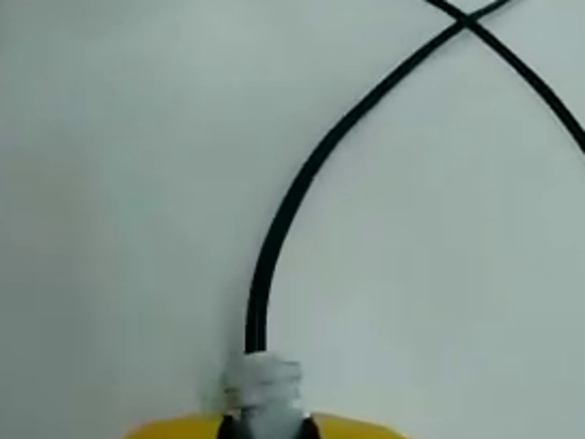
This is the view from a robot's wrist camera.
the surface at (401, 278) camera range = 169 millimetres
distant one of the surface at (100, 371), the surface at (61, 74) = the surface at (61, 74)
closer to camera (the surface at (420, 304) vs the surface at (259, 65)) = the surface at (420, 304)
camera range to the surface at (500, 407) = 145 millimetres
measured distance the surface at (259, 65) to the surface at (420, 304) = 141 millimetres
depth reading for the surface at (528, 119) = 232 millimetres
